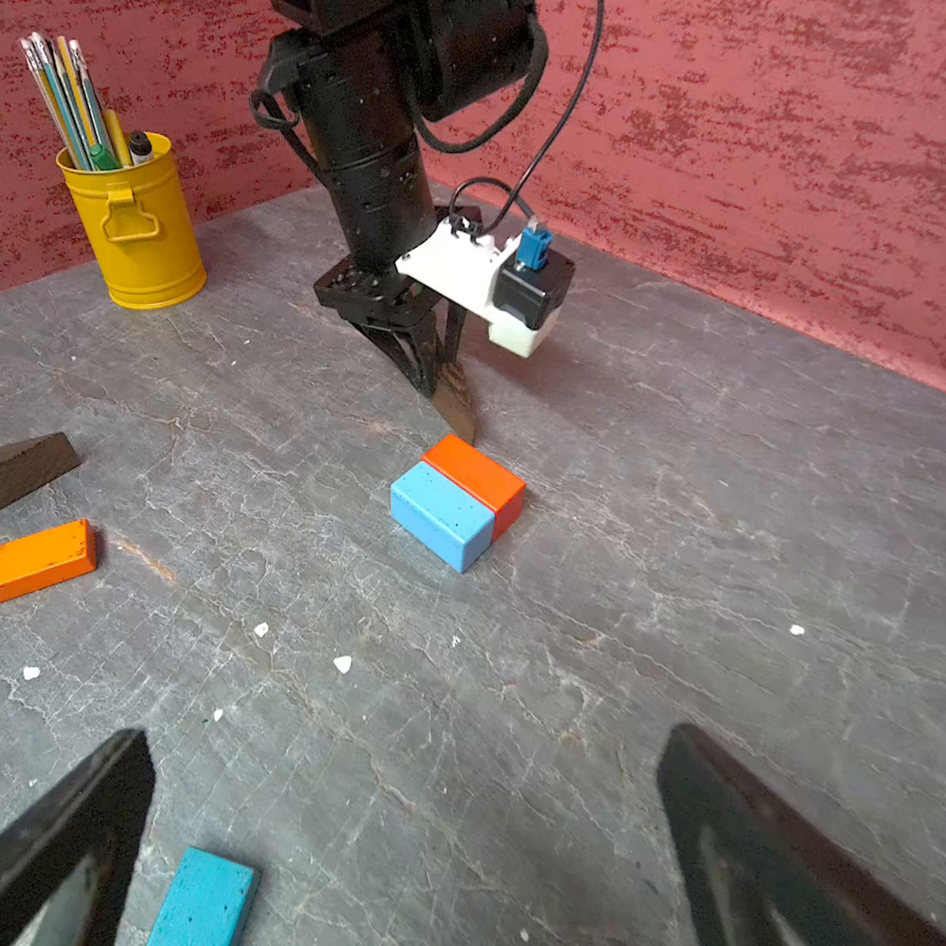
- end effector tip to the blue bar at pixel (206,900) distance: 16.2 centimetres
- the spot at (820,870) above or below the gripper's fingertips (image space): below
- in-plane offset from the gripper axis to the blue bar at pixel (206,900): 7.2 centimetres left, 13.8 centimetres down
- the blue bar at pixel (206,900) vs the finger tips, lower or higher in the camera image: lower
